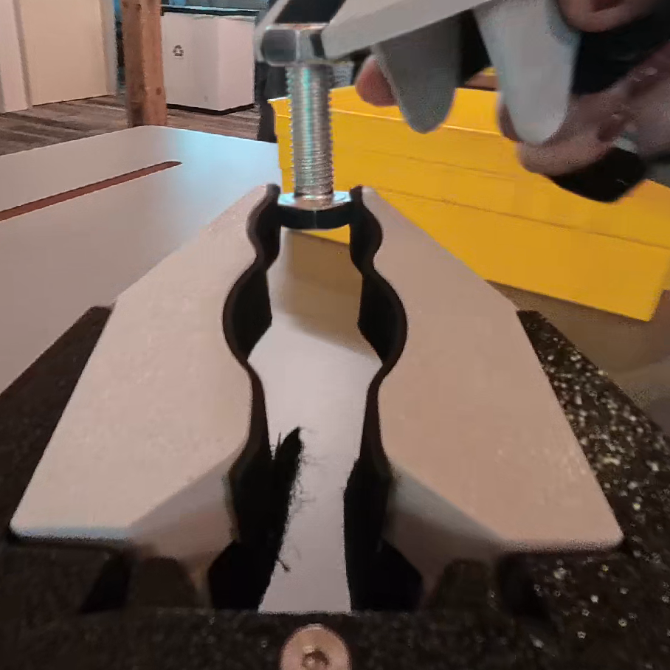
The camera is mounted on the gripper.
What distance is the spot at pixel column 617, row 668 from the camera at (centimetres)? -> 5.6 cm
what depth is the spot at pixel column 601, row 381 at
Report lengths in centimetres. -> 8.6 cm
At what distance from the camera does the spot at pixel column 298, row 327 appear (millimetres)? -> 339 mm
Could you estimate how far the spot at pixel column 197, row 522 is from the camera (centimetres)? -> 7.1 cm
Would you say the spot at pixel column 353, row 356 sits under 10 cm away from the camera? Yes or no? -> no
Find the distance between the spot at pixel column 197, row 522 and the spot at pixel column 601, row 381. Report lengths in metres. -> 0.057 m
